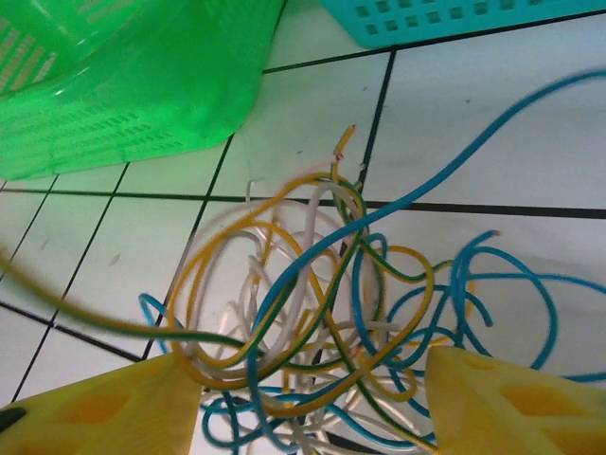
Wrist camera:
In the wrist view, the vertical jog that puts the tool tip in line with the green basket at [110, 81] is 5.9 cm up.
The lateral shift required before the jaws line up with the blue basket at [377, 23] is 3.6 cm to the right.
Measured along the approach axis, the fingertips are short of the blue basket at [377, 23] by 15.1 cm.
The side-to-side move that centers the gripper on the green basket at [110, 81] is 8.3 cm to the left.
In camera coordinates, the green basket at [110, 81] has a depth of 15.6 cm.
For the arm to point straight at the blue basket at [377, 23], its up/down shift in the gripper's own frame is 8.3 cm up.
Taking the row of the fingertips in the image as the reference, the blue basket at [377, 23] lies above it.
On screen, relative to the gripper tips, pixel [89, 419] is lower.
